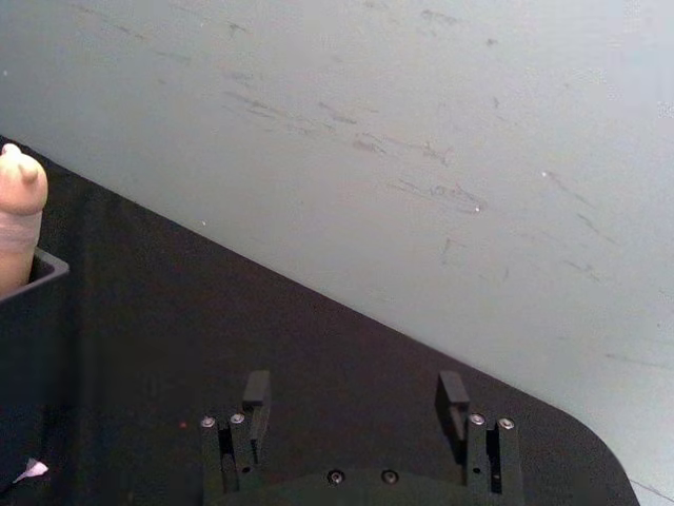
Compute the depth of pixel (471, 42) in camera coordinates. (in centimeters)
33.9cm
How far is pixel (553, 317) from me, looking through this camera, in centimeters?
39.9cm
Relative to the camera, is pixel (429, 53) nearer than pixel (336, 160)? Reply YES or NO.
YES
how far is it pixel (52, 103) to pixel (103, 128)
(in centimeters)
7.2cm
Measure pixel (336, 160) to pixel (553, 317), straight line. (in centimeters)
26.0cm
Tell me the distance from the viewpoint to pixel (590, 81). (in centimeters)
32.5cm
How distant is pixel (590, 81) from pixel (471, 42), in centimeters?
9.8cm
